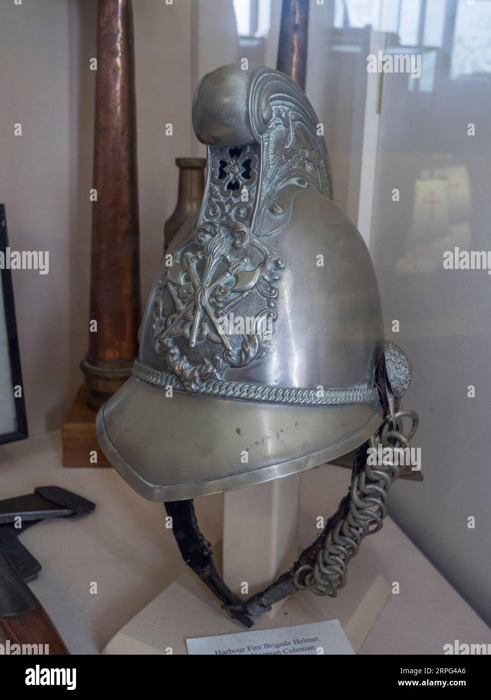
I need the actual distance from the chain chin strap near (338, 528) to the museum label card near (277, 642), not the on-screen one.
107 mm
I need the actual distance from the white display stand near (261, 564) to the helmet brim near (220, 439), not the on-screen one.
174 mm
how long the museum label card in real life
124 mm
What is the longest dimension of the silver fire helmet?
390 mm
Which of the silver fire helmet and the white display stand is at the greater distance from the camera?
the white display stand
